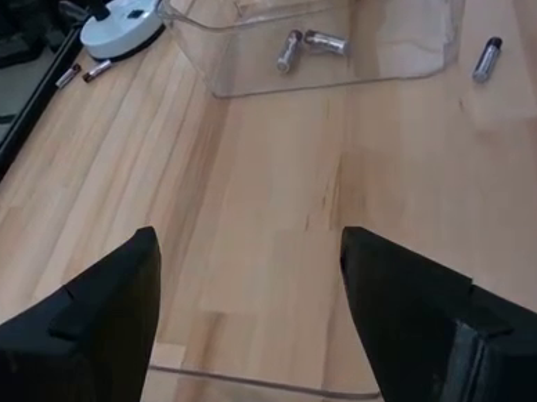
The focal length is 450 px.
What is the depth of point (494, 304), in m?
0.066
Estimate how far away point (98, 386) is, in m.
0.065
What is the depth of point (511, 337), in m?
0.057
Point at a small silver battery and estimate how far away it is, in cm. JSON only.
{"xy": [321, 42], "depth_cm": 36.7}
